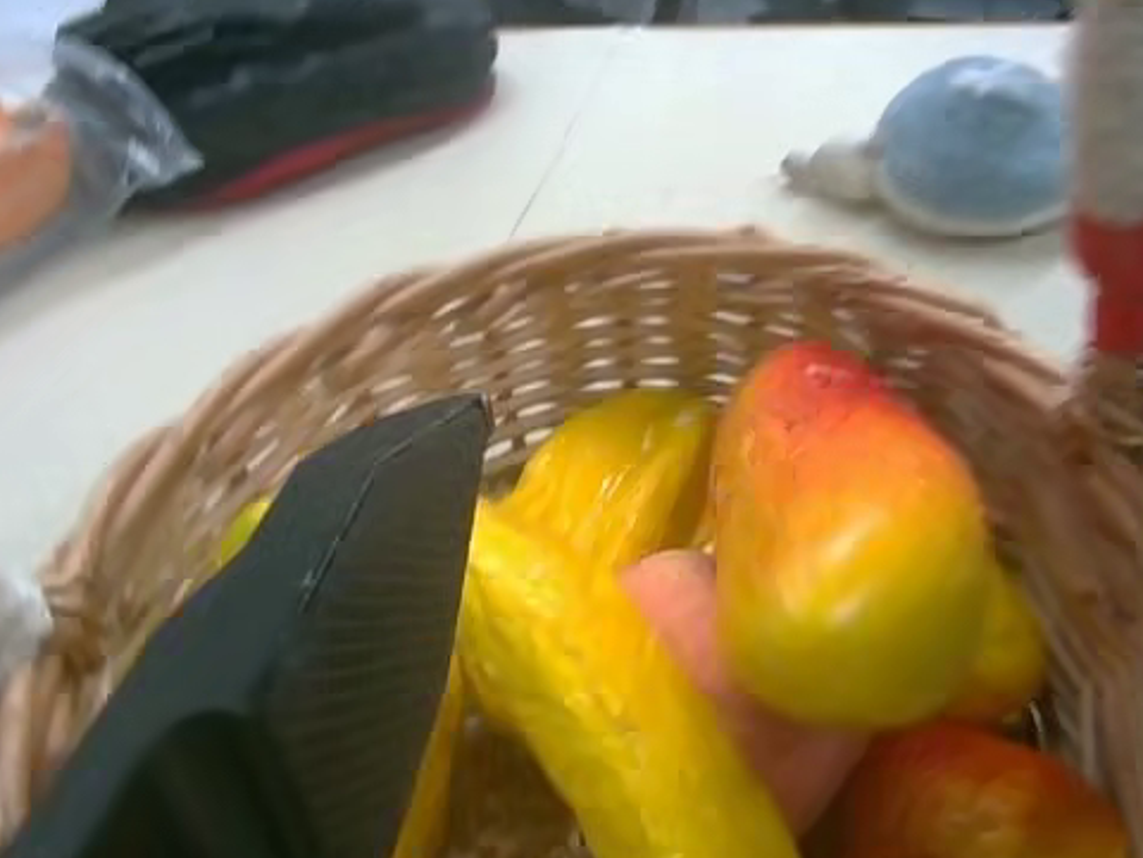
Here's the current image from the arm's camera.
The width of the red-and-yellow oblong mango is 0.047 metres.
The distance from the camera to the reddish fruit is 0.149 metres.
